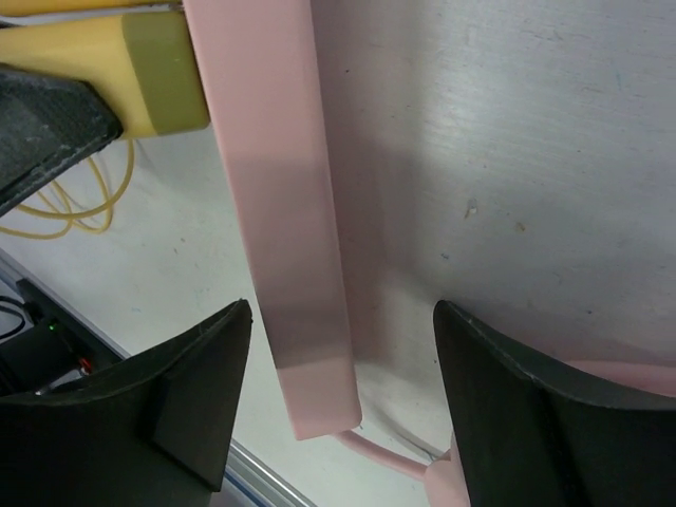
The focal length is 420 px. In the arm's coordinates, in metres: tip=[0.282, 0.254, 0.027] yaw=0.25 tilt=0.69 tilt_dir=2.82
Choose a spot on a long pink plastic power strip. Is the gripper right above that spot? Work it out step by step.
Long pink plastic power strip: at (255, 44)
Spot straight below the gripper: (342, 310)
Offset right in the picture: about -0.004 m
Offset up in the picture: about 0.086 m
Picture right, in the arm's axes = (cos(yaw), sin(yaw)) = (cos(0.25), sin(0.25)) = (0.969, 0.247)
Picture up, in the arm's axes = (-sin(yaw), cos(yaw)) = (-0.247, 0.969)
Move = offset right * picture right + offset up * picture up = -0.004 * (0.969, 0.247) + 0.086 * (-0.247, 0.969) = (-0.025, 0.082) m
Goal = tip + move = (0.282, 0.254) + (-0.025, 0.082) = (0.257, 0.336) m
Distance to move = sqrt((-0.025)^2 + 0.082^2) = 0.086 m
Lined up (within 0.02 m)? 0.086 >= 0.02, so no
